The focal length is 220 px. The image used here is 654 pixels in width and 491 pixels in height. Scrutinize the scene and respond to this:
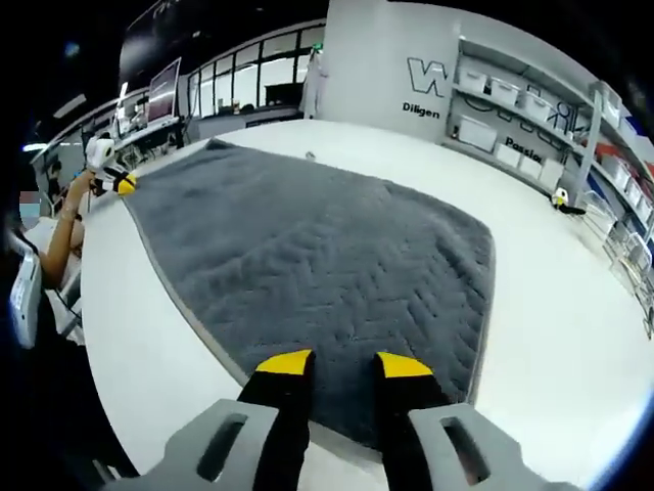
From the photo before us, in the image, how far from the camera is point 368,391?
9.5 centimetres

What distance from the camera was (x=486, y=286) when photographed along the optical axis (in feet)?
0.52

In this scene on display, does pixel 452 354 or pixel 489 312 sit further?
pixel 489 312

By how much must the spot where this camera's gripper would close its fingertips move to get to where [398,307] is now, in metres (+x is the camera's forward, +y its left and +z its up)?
(0.012, -0.028, 0.020)

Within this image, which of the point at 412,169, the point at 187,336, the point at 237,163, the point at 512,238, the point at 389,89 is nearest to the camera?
the point at 187,336

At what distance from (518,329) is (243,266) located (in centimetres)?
25.6

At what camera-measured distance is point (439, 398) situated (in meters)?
0.06

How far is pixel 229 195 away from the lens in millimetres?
267

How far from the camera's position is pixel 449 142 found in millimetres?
1694

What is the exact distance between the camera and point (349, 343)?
118 mm

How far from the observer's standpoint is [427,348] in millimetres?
115

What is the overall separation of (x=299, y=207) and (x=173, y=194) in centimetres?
23.8

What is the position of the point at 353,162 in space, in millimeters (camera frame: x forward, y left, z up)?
(428, -29, 196)

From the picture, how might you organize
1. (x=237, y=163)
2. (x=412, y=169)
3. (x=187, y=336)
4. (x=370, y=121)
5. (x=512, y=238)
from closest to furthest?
(x=187, y=336), (x=512, y=238), (x=237, y=163), (x=412, y=169), (x=370, y=121)

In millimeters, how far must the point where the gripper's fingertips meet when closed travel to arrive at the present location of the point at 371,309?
24

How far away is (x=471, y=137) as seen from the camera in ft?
5.31

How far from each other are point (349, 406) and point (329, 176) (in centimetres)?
28.4

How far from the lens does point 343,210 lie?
0.23 meters

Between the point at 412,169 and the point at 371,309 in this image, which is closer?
the point at 371,309

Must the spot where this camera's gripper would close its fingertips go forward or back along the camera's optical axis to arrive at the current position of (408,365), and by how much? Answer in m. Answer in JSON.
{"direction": "back", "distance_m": 0.039}

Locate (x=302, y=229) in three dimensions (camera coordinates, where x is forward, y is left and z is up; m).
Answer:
(0.201, 0.034, 0.024)

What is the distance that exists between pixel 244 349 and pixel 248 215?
162mm

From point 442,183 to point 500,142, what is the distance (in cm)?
237.4

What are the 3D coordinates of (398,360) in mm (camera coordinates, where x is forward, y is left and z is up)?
(94, -29, -52)

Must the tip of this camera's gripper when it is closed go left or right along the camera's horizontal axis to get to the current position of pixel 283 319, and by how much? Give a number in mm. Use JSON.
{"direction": "left", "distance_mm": 47}

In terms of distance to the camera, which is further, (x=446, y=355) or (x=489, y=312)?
(x=489, y=312)

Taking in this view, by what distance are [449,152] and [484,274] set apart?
30.31 inches
